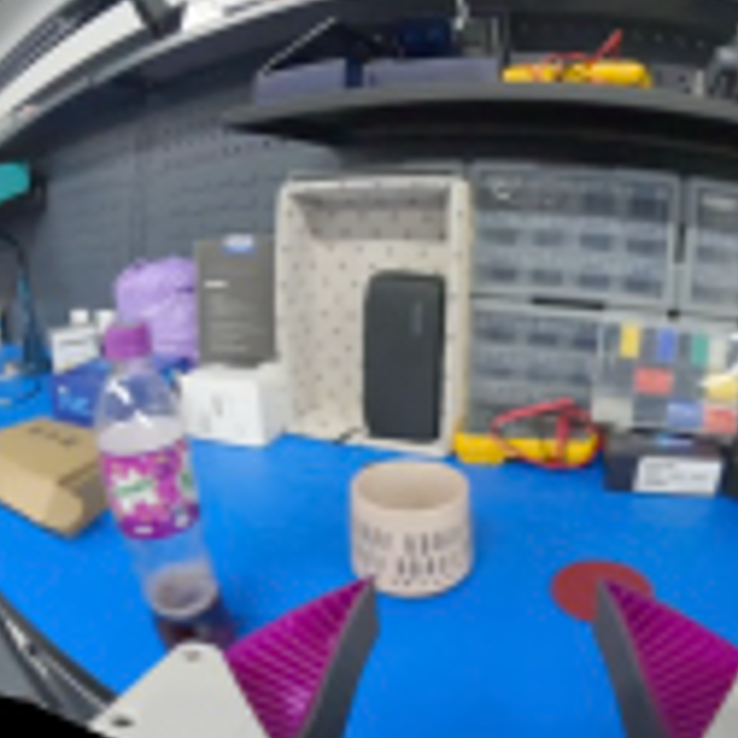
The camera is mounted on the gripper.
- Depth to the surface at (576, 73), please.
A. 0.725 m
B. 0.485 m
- B.
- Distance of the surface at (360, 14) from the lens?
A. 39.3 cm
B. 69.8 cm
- B.
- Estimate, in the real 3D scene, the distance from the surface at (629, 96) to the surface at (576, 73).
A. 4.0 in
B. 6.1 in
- A.
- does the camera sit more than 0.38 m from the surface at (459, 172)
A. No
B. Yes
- B.
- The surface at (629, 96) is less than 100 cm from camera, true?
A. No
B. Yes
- B.
